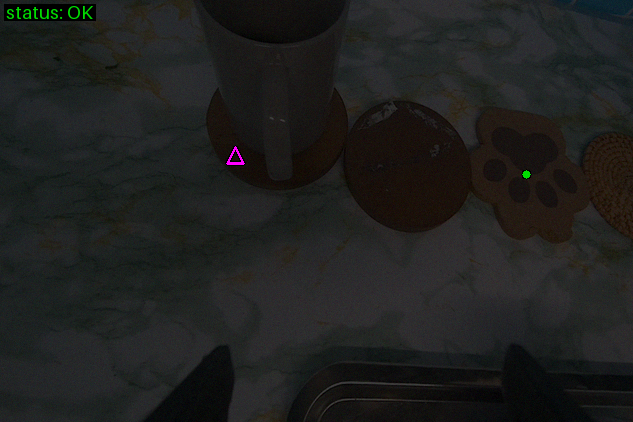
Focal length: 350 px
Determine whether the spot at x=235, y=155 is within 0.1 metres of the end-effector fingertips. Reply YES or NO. NO.
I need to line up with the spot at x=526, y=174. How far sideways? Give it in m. 0.148 metres to the right or so.
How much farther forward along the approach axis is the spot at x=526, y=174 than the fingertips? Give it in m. That'd be 0.212 metres.
